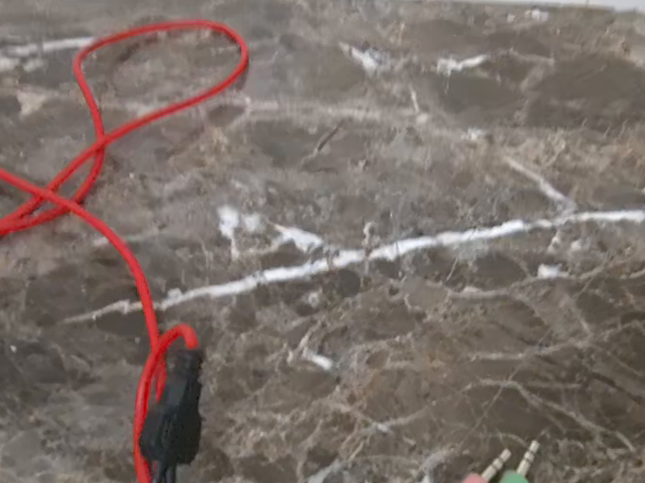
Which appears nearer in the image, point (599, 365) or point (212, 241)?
point (599, 365)

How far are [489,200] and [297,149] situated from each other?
0.085 meters

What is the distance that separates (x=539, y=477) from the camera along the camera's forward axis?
0.584ft

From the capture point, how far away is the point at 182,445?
16.9 cm

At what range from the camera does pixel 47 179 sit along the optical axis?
0.275m

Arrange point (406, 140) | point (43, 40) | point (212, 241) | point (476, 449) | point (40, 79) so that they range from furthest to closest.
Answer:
point (43, 40)
point (40, 79)
point (406, 140)
point (212, 241)
point (476, 449)

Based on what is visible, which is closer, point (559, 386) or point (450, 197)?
point (559, 386)

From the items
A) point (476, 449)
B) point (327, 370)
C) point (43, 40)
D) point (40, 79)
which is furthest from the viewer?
point (43, 40)

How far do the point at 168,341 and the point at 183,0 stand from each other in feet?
0.721

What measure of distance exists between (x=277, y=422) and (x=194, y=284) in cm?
6.3

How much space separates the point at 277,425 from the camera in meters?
0.193

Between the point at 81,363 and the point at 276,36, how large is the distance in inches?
7.83

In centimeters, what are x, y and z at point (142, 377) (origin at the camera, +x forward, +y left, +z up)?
(20.4, 5.6, -4.1)

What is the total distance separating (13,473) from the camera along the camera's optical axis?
7.33 inches

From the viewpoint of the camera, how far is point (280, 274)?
23.7cm

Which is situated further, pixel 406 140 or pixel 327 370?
pixel 406 140

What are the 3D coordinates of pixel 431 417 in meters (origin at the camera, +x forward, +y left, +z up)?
(0.194, -0.035, -0.053)

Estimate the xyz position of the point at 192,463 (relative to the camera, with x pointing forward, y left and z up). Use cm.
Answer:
(18.6, 3.8, -6.2)

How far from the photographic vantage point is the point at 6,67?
33.0 cm

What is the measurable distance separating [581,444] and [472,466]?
0.036 meters

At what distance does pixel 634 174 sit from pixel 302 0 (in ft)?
0.659

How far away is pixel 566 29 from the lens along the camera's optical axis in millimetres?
357

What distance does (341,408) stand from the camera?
19.7cm
